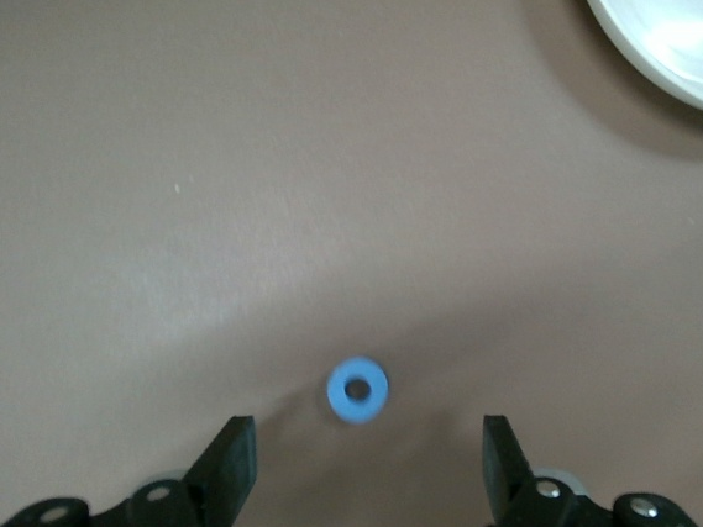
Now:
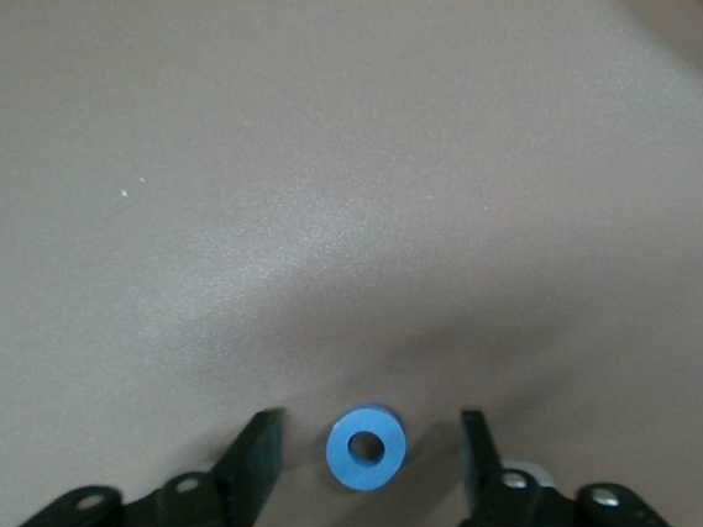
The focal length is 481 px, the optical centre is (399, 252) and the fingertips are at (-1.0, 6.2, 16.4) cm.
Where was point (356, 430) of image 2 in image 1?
[349, 376]
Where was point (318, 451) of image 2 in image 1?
[320, 393]
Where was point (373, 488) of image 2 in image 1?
[365, 421]
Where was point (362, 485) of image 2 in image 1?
[356, 419]
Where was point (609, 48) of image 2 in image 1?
[545, 107]
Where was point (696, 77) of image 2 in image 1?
[604, 131]
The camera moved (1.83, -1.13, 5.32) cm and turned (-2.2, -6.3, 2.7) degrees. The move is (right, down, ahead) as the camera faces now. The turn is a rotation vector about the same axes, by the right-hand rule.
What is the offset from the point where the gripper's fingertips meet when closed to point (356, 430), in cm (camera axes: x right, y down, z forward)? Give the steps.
Match in image 1: (349, 376)
Lens distortion: small
Corrected for the turn = (349, 376) rotated by (2.2, 6.3, -2.7) degrees = (408, 357)
Parallax in y = 357 - 430 = -73 px
Pixels from centre = 357 - 252 = 105 px
Depth = (focal length * move down - pixels from centre * move ahead) / parallax = (481 * (-1.13) - 105 * 5.32) / (-73) = (-543.53 - 558.6) / (-73) = -1102.13 / (-73) = 15.1 cm
Right of the camera = (x - centre x) * depth / focal length = (356 - 399) * 15.1 / 481 = -1.3 cm
Down from the camera = (y - centre y) * depth / focal length = (430 - 252) * 15.1 / 481 = 5.6 cm
Offset = (right, down, depth) - fingertips = (-1.3, 5.6, 15.1) - (-1.0, 6.2, 16.4) = (-0.3, -0.6, -1.3) cm
Would closing now pinch that exact spot? yes
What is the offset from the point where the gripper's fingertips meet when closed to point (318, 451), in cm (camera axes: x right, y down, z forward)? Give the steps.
Match in image 1: (320, 393)
Lens distortion: small
Corrected for the turn = (320, 393) rotated by (2.2, 6.3, -2.7) degrees = (380, 374)
Parallax in y = 374 - 451 = -77 px
Pixels from centre = 374 - 252 = 122 px
Depth = (focal length * move down - pixels from centre * move ahead) / parallax = (481 * (-1.13) - 122 * 5.32) / (-77) = (-543.53 - 649.04) / (-77) = -1192.57 / (-77) = 15.5 cm
Right of the camera = (x - centre x) * depth / focal length = (318 - 399) * 15.5 / 481 = -2.6 cm
Down from the camera = (y - centre y) * depth / focal length = (451 - 252) * 15.5 / 481 = 6.4 cm
Offset = (right, down, depth) - fingertips = (-2.6, 6.4, 15.5) - (-1.0, 6.2, 16.4) = (-1.6, 0.2, -0.9) cm
Would closing now pinch that exact spot? yes
